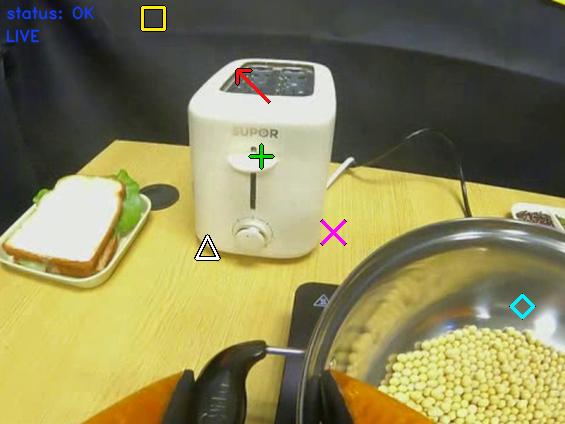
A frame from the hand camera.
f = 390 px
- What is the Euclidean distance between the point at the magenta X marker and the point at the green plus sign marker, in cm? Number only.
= 16.2
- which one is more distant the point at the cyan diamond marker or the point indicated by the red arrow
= point indicated by the red arrow
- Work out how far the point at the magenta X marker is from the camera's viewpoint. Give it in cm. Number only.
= 40.0
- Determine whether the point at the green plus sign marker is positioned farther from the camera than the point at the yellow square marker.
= no
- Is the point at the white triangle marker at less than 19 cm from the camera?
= no
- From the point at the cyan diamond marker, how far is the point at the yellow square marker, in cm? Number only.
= 58.2
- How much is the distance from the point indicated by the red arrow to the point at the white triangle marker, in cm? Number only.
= 20.8
